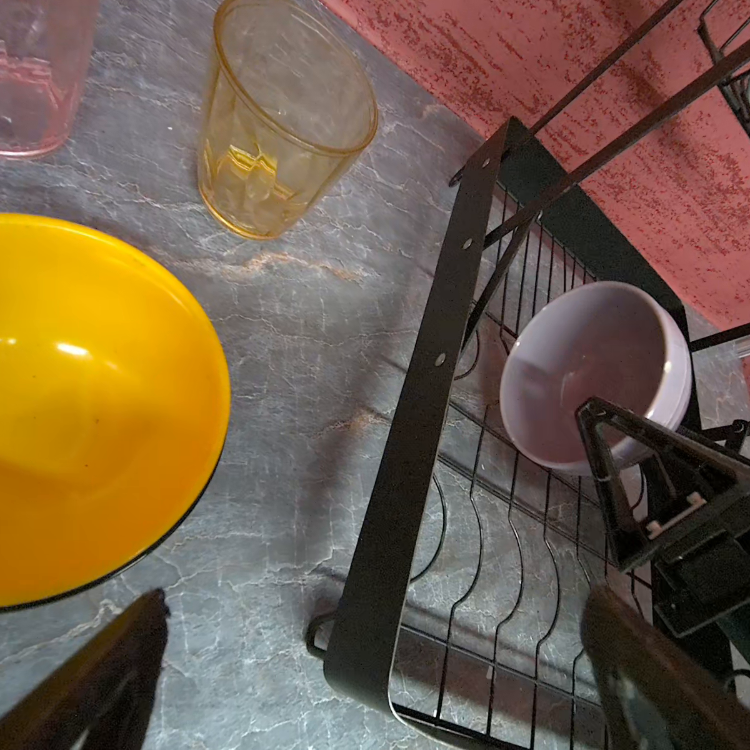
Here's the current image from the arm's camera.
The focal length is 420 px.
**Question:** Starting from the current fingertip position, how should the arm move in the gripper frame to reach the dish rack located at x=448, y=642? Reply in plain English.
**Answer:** 0.045 m right, 0.157 m down and 0.095 m forward to reach the dish rack located at x=448, y=642.

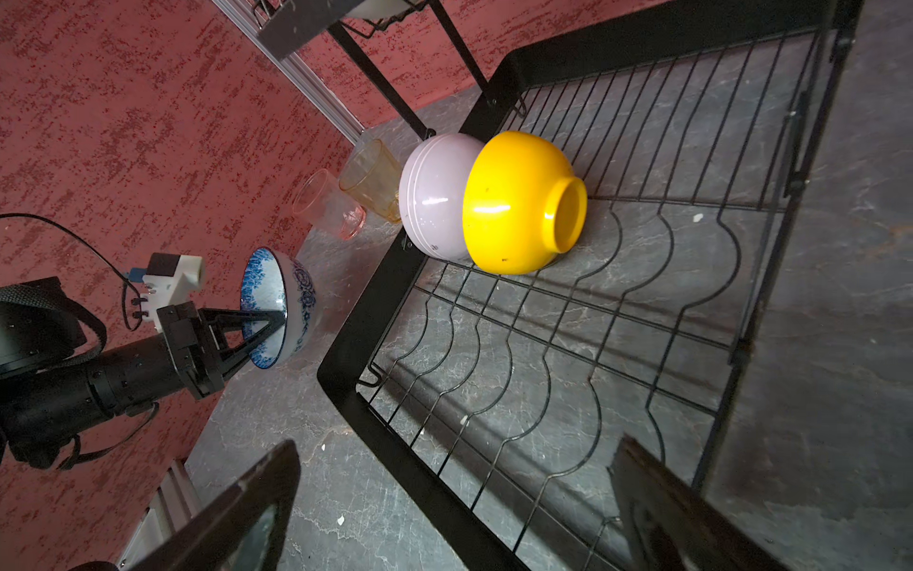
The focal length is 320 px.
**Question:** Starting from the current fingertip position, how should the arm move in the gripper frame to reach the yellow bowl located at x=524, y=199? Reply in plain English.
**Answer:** 0.053 m right, 0.034 m up and 0.156 m forward to reach the yellow bowl located at x=524, y=199.

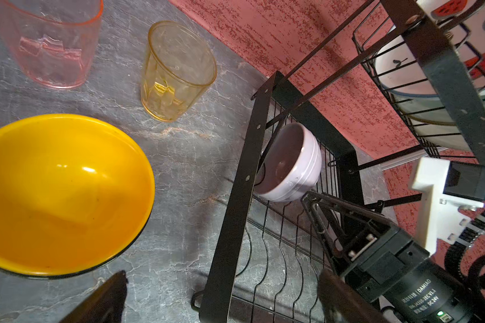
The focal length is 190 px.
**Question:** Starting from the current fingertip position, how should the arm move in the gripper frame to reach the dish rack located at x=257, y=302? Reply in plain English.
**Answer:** 0.051 m right, 0.182 m down and 0.101 m forward to reach the dish rack located at x=257, y=302.

